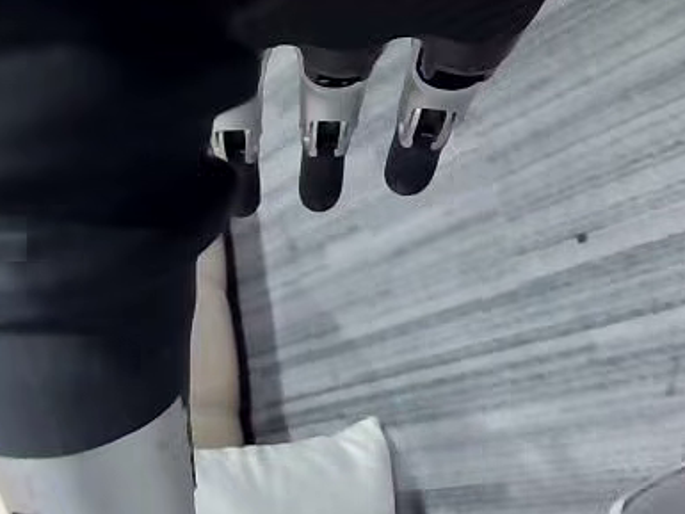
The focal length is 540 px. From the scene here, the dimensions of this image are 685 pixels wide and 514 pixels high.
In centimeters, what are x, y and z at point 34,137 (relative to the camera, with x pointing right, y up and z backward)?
(-2.8, 1.1, -4.6)

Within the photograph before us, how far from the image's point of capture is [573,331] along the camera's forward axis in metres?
0.607

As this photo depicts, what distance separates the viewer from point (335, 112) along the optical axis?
0.589 ft

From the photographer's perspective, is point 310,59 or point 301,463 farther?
point 301,463

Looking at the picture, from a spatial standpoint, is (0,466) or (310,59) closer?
(0,466)

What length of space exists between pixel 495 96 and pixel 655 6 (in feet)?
0.550

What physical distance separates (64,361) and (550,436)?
610 mm

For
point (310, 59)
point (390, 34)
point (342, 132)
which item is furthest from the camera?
point (342, 132)

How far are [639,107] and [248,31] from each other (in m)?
0.662

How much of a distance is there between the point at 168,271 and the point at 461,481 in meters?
0.627

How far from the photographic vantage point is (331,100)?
172 millimetres

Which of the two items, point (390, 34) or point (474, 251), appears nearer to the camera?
point (390, 34)

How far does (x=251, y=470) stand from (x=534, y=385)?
0.314 metres

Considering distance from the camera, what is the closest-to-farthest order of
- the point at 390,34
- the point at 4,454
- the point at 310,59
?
the point at 4,454
the point at 390,34
the point at 310,59

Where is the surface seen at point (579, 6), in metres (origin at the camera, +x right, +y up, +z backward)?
(0.260, 0.281, -0.701)

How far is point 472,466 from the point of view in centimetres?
61.2

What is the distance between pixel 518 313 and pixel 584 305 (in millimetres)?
62

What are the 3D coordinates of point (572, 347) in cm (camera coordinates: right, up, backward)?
(23.2, -9.6, -60.3)

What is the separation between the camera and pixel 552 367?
0.605m

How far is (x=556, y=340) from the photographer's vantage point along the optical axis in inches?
24.08

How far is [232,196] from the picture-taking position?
68 millimetres

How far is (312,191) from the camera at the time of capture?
210mm

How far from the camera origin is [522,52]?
71.8 cm
